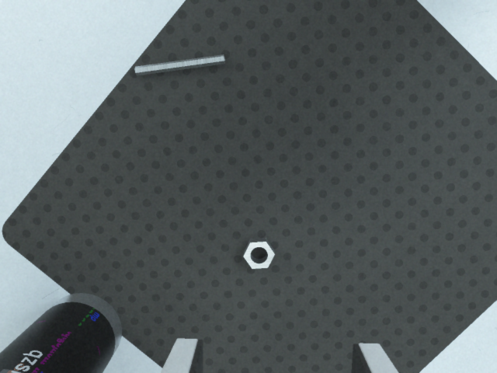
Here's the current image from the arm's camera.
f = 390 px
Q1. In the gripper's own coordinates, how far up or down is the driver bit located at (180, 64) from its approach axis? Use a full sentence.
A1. Measured in the wrist cam image, the driver bit located at (180, 64)'s vertical distance from the end effector's aim line is 0.132 meters up.

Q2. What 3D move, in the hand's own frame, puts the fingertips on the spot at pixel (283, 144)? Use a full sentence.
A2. Relative to the jaws and in their own frame, the spot at pixel (283, 144) is 0.010 meters to the right, 0.078 meters up and 0.130 meters forward.

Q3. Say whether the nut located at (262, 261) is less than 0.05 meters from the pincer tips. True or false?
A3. False

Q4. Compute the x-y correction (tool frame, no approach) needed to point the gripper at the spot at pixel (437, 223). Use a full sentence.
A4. The gripper is lined up with the spot at pixel (437, 223) once it moves 0.121 meters to the right and 0.022 meters up.

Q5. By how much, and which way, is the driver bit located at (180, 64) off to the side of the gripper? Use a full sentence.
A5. The left/right displacement of the driver bit located at (180, 64) relative to the tool tip is 0.060 meters to the left.

